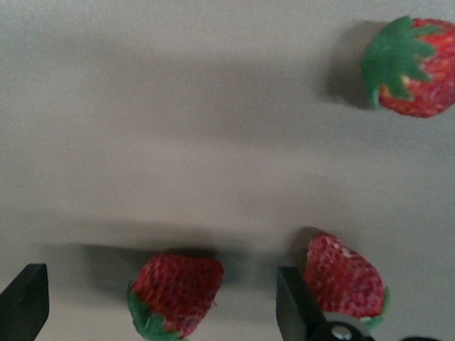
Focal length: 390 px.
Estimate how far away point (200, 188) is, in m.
0.154
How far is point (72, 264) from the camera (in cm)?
16.7
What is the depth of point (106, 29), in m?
0.137
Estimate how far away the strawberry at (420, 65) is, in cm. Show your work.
Actual size ≈ 2.9 cm
Edge pixels: (412, 115), (428, 19)
Size in the image = √((428 - 412)² + (115 - 19)²) = 97 px
Depth = focal length × actual size / size in the image = 390 × 2.9 / 97 = 11.7 cm
